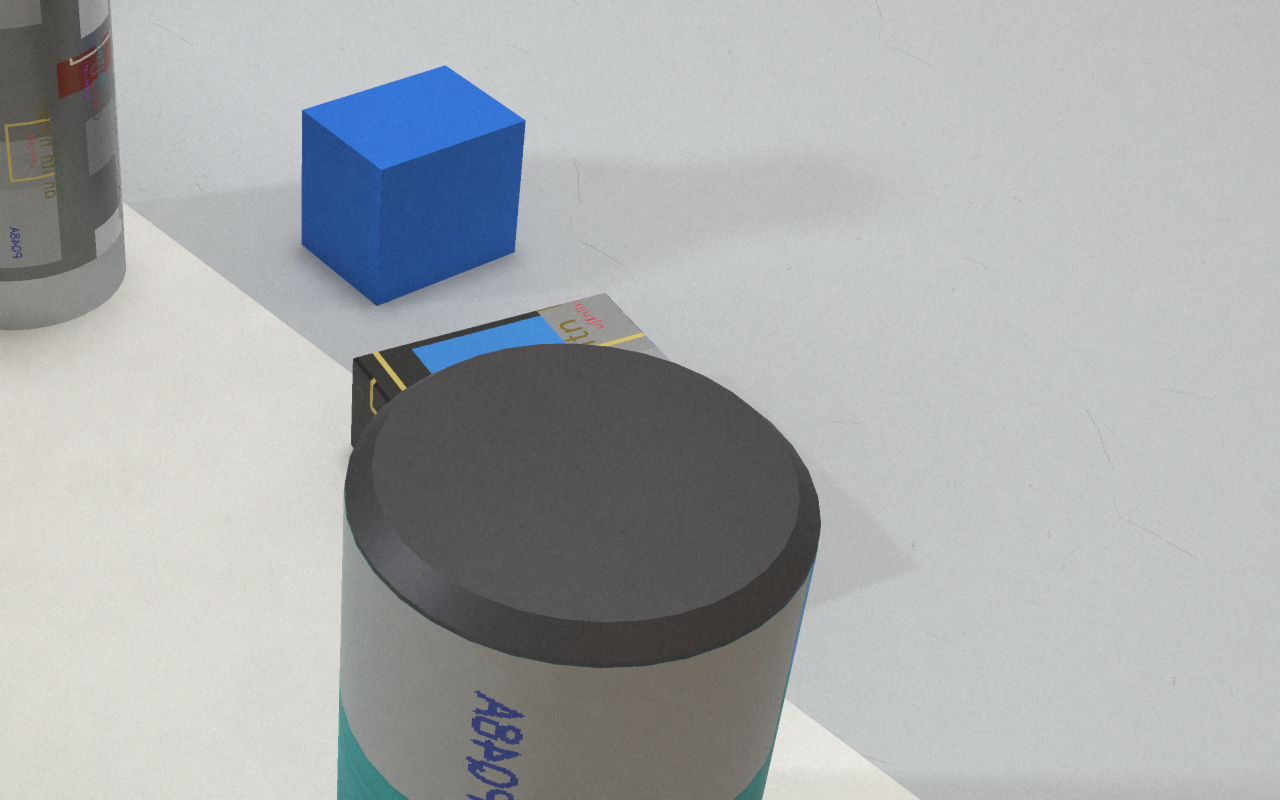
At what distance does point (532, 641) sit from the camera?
0.275m

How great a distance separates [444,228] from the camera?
522 mm

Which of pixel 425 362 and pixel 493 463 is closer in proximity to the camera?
pixel 493 463

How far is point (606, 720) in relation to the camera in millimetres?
283

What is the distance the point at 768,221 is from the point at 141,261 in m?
0.179

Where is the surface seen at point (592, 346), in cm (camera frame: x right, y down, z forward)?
(-0.8, -0.9, 32.7)

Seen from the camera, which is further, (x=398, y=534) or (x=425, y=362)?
(x=425, y=362)

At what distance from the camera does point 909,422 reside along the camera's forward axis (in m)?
0.505

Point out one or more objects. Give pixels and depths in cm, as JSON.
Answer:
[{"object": "block", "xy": [410, 182], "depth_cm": 50.4}]

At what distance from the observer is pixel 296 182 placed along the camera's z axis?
1.847 ft

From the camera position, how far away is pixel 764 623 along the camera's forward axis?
28.7 cm

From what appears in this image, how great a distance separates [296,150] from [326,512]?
163mm

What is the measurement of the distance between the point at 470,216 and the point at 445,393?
8.63 inches

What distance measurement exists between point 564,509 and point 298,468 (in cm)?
18.2

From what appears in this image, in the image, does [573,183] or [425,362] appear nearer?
[425,362]

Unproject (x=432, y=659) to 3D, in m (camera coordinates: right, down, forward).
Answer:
(-0.030, 0.038, 0.284)

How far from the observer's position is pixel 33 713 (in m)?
0.395

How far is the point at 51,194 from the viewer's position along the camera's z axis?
1.553 ft
